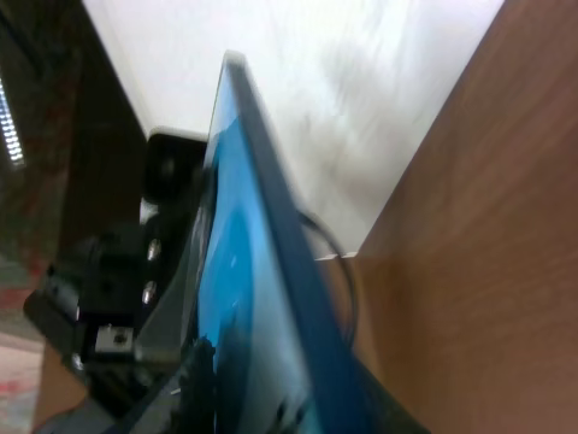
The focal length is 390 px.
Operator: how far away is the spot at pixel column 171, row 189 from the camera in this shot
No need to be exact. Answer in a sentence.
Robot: The camera sees the spot at pixel column 171, row 189 at a depth of 0.22 metres.
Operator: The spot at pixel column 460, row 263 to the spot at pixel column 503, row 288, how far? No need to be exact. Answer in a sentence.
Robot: The spot at pixel column 503, row 288 lies at a distance from the spot at pixel column 460, row 263 of about 0.08 metres.
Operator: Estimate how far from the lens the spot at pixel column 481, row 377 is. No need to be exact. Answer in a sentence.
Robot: The picture puts the spot at pixel column 481, row 377 at a depth of 0.46 metres.
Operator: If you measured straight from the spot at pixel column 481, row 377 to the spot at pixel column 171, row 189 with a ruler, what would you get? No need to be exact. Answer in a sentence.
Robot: distance from the spot at pixel column 481, row 377 to the spot at pixel column 171, row 189 is roughly 0.43 metres
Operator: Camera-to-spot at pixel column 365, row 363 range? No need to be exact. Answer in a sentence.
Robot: The spot at pixel column 365, row 363 appears at a camera distance of 0.88 metres.
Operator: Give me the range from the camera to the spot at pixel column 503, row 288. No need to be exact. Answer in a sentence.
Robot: The distance from the camera to the spot at pixel column 503, row 288 is 0.40 metres.
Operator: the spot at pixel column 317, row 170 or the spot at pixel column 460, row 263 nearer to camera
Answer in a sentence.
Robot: The nearer to the camera, of the spot at pixel column 317, row 170 and the spot at pixel column 460, row 263, is the spot at pixel column 460, row 263.
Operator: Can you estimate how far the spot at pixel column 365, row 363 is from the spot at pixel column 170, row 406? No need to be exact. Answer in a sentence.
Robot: distance from the spot at pixel column 170, row 406 to the spot at pixel column 365, row 363 is roughly 0.89 metres
